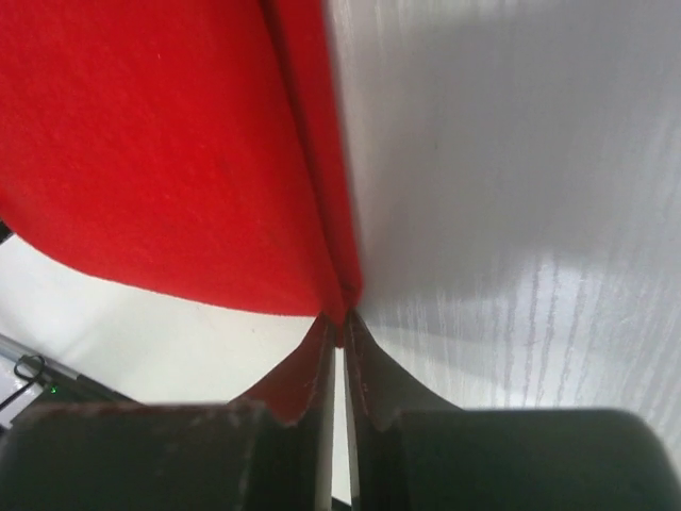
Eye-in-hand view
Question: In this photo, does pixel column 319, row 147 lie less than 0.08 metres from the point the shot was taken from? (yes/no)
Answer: no

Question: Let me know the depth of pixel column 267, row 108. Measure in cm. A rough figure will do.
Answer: 13 centimetres

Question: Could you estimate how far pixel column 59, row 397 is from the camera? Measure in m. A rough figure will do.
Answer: 0.46 metres

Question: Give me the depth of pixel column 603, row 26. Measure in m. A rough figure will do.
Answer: 0.08 metres

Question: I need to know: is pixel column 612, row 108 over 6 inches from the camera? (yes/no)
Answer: no

